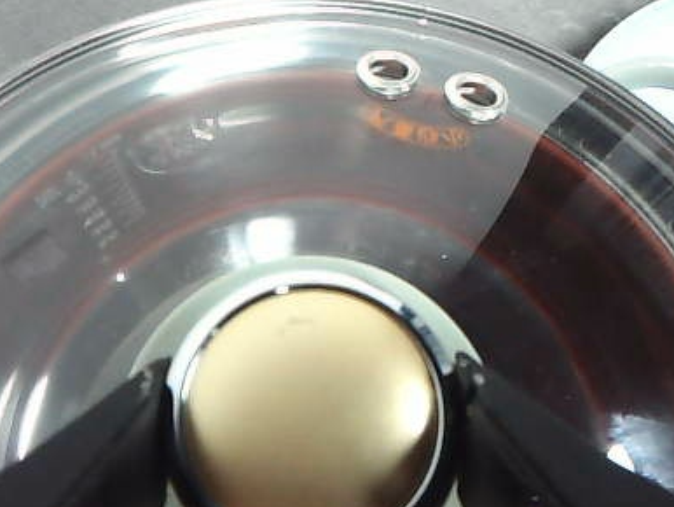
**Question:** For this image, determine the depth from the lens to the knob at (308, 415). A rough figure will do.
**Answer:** 5in

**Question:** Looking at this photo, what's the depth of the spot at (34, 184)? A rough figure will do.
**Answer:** 7in

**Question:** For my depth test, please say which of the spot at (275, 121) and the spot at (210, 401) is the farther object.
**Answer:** The spot at (275, 121)

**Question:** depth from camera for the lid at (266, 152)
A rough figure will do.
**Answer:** 7in

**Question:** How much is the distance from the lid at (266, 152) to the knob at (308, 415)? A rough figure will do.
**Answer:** 3in

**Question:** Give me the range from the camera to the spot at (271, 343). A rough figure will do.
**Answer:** 5in

